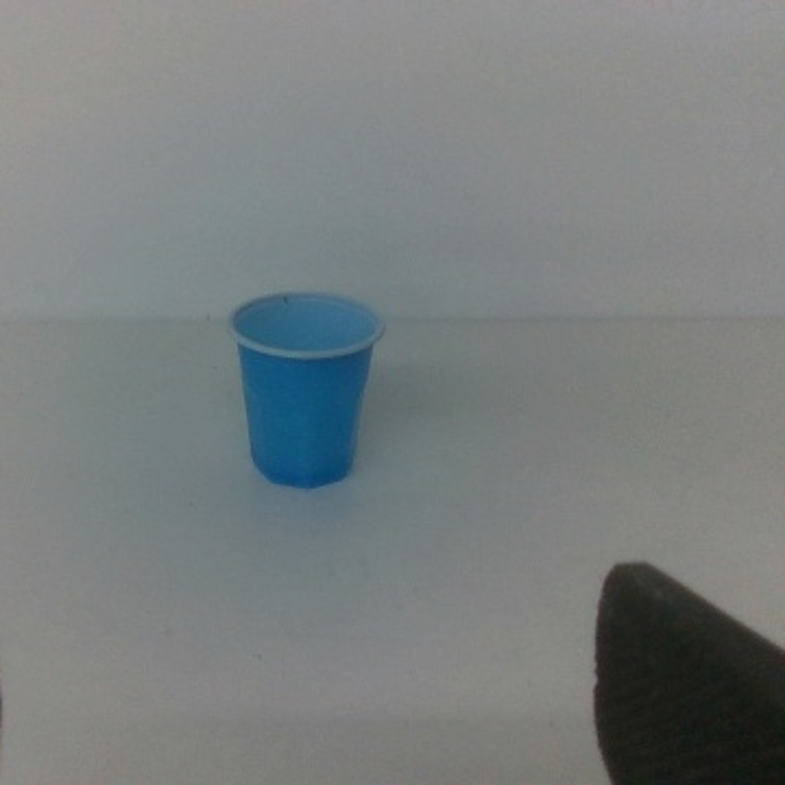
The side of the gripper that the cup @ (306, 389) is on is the right.
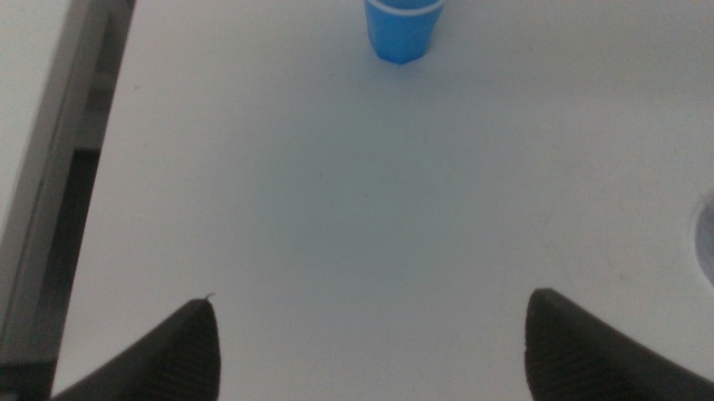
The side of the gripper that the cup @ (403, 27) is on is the right.
